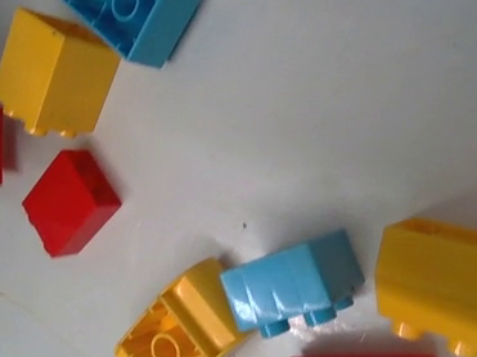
If a vertical crop line were drawn between the small blue lego located at (309, 279) and the light blue lego located at (134, 5), which side, right or left, should you keep to retain the light blue lego located at (134, 5)?
left
If someone pokes the left side of the light blue lego located at (134, 5) from the camera's perspective, does it slide farther or closer with respect to the small blue lego located at (309, 279)?
closer
Scanning the photo bottom row first and moving up, which gets encountered earlier, the light blue lego located at (134, 5) or the yellow hollow lego located at (445, 278)?
the yellow hollow lego
